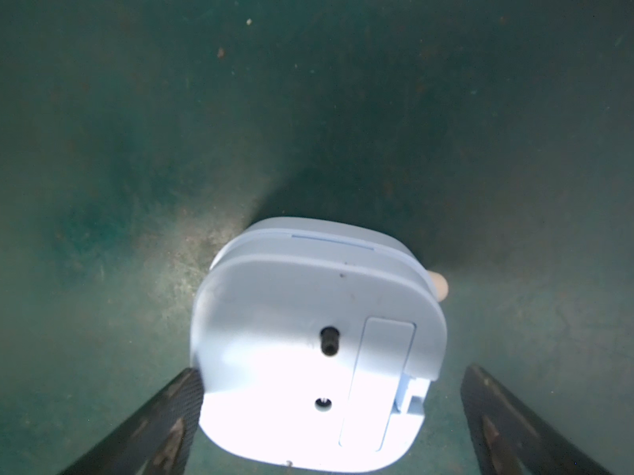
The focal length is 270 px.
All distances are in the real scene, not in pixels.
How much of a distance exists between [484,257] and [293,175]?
9.5 cm

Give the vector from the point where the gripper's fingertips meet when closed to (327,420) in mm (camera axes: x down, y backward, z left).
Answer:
(15, -5, 0)

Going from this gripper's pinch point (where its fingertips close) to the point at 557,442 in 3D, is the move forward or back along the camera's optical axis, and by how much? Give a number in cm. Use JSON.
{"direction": "back", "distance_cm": 3.7}

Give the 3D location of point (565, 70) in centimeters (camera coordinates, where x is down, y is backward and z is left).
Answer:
(-6.0, -9.8, -9.6)

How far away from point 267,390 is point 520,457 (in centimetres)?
7.5

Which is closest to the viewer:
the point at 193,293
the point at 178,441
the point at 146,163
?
the point at 178,441

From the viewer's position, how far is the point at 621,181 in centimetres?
10.9

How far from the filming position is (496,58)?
0.098 meters

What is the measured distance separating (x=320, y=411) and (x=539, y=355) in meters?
0.123

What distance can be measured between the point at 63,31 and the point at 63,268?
9.9cm

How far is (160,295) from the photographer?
0.461ft

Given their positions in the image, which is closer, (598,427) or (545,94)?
(545,94)

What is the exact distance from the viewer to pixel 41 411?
0.562ft

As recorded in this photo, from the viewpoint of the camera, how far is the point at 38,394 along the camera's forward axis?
0.167 m

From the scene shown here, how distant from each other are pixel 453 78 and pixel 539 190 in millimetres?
60

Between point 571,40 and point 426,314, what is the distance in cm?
11.0

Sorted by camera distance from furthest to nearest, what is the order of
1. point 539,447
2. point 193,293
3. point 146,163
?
point 193,293, point 146,163, point 539,447

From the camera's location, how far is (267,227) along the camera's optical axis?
100 mm

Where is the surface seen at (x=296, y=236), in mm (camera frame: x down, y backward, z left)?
(-1, -93, 7)

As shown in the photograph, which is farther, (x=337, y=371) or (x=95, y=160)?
(x=95, y=160)

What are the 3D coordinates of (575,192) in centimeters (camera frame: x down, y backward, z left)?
(-1.8, -11.2, -11.3)

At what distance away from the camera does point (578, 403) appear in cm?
14.7

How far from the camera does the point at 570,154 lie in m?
0.107

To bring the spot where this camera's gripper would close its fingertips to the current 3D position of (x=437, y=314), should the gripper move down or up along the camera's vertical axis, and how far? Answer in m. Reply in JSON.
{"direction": "up", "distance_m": 0.025}

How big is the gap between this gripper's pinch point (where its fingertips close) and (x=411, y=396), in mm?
33

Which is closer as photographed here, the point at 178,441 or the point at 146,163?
the point at 178,441

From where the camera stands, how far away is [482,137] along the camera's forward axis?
107mm
